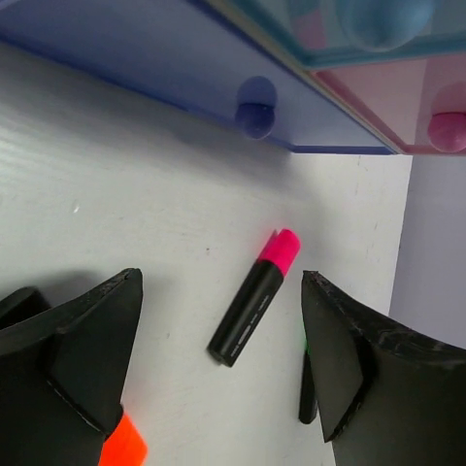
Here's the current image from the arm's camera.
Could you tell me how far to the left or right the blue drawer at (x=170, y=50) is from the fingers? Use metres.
Left by 0.015 m.
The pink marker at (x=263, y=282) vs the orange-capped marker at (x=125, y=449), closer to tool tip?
The orange-capped marker.
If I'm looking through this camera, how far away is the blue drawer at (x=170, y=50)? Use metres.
0.122 m.
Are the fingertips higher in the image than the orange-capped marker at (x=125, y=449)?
Yes.
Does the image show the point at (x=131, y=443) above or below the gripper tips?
Below.
